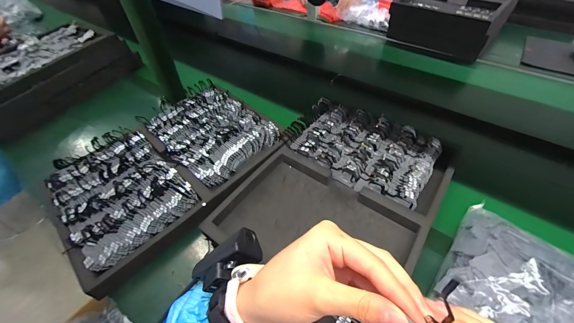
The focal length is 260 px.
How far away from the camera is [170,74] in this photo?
69.6cm

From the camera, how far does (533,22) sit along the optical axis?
0.993 m

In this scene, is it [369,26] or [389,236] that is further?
[369,26]

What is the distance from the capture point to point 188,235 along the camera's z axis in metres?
0.451

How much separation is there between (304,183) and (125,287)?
0.337m

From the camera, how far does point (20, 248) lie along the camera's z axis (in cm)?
104.9

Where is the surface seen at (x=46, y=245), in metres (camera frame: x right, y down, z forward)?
(-1.029, 0.360, 1.122)

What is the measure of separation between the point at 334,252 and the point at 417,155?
0.401 m

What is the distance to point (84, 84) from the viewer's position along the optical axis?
0.777 meters

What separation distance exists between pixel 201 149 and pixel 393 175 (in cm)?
37.5

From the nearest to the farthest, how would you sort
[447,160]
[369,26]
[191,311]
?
[191,311] < [447,160] < [369,26]

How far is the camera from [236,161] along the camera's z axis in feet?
1.741

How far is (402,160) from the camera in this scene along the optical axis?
0.497 m

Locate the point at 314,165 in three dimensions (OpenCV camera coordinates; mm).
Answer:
(52, 7, 502)

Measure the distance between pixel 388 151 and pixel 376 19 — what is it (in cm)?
68.6

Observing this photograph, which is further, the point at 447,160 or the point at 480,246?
the point at 447,160

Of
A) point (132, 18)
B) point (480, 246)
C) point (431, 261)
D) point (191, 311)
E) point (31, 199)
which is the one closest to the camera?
point (191, 311)

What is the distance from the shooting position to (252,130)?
0.569 m

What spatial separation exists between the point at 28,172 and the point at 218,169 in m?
1.069

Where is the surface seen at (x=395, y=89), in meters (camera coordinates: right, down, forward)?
(0.424, -0.282, 1.026)

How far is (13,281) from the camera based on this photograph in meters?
1.113

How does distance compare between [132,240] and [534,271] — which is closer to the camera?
[534,271]

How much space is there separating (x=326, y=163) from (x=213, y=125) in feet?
0.871
